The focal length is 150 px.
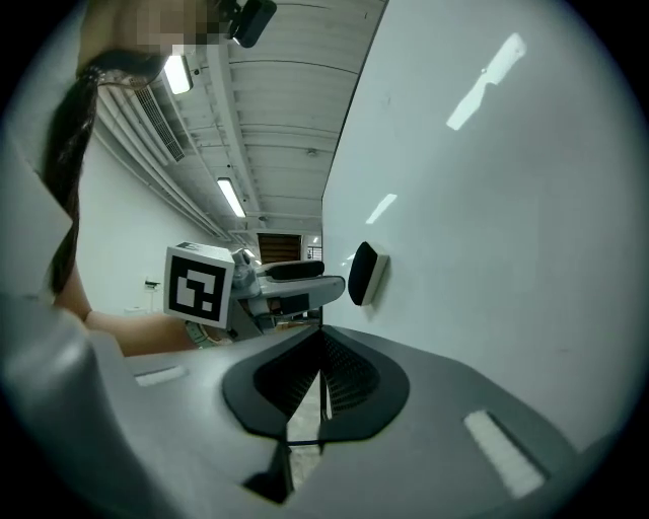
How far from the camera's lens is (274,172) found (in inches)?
71.66

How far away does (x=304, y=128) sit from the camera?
1.230 meters

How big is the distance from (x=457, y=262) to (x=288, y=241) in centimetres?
391.8

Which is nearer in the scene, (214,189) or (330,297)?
(330,297)

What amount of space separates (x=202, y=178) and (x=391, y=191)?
2.567 meters

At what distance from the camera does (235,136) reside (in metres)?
1.067

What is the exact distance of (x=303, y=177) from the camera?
1.959 metres

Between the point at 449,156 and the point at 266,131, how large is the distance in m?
1.747

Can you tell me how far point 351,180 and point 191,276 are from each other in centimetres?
37.7

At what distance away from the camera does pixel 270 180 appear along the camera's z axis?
1.966 m

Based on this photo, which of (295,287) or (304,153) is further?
(304,153)

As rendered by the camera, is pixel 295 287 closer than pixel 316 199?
Yes

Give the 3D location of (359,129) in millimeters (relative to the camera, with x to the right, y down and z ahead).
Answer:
(78, -291, 287)

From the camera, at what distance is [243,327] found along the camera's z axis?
12.9cm

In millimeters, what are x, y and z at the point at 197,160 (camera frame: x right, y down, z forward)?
(-1580, -1179, 1375)

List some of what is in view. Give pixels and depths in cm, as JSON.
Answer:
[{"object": "eraser", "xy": [366, 274], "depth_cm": 23.5}]

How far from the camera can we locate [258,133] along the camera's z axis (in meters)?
1.222

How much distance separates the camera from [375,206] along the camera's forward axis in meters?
0.250
